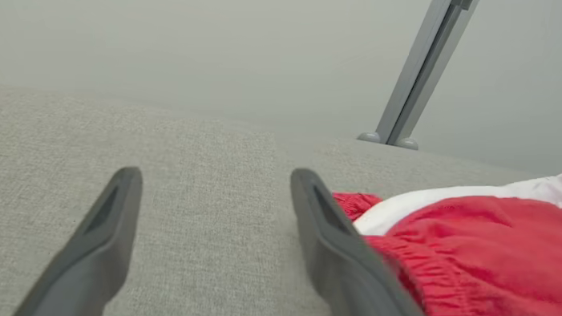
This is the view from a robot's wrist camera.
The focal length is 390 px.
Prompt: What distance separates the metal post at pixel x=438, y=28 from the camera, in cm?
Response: 65.3 cm

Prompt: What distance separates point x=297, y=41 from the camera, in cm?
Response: 63.7 cm

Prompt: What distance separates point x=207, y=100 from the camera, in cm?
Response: 68.4 cm

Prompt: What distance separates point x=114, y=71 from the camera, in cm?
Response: 64.5 cm

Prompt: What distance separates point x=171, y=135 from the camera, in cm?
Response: 33.0 cm

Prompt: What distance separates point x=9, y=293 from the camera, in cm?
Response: 17.0 cm

